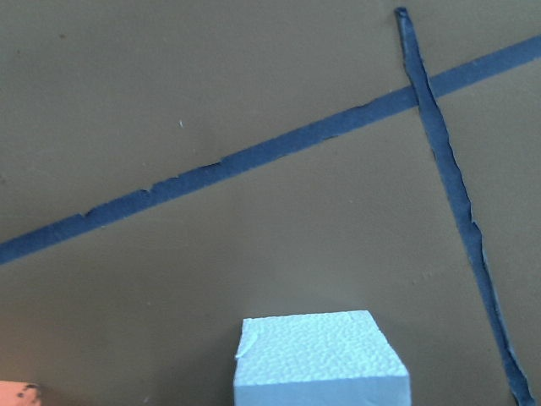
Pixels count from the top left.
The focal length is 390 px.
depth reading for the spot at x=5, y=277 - 18.7 cm.
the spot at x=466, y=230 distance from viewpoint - 18.6 cm.
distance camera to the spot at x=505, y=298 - 19.0 cm.
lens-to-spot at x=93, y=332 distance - 19.0 cm.
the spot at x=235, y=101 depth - 18.0 cm.
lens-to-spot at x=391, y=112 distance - 18.1 cm.
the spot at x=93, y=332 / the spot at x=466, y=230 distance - 18.5 cm.
